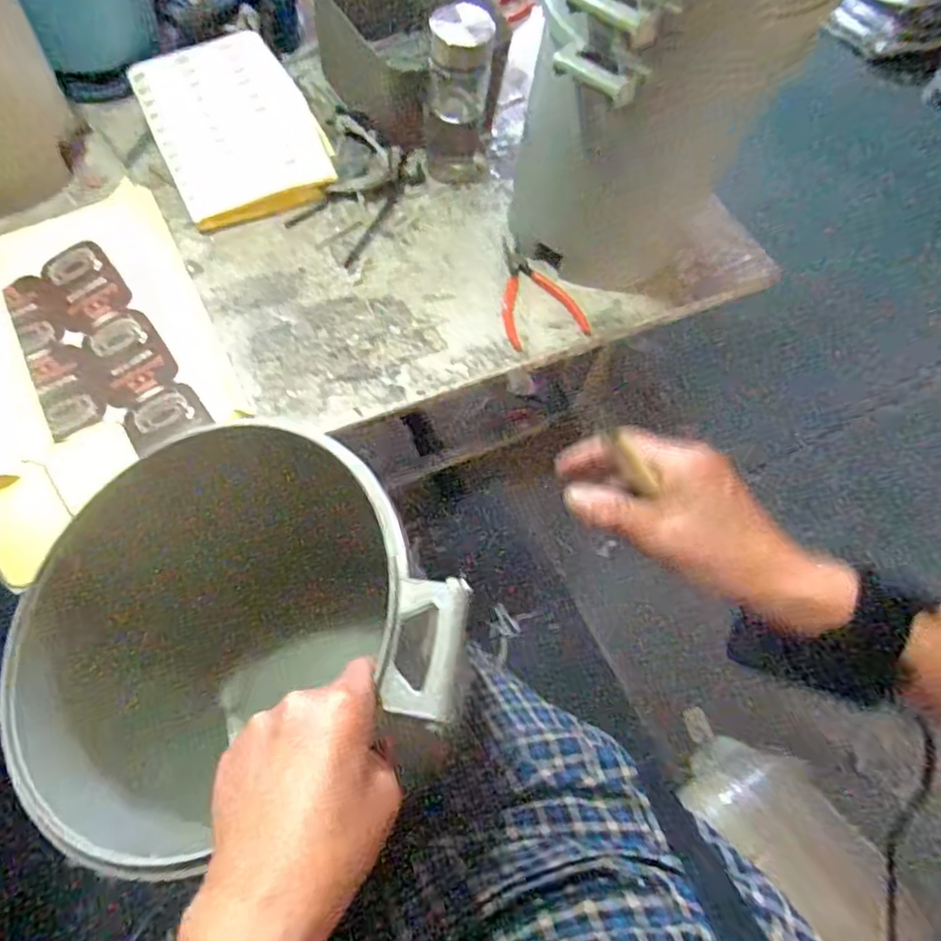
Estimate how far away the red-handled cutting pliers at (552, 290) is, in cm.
71.1
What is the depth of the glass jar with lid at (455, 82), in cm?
73.0
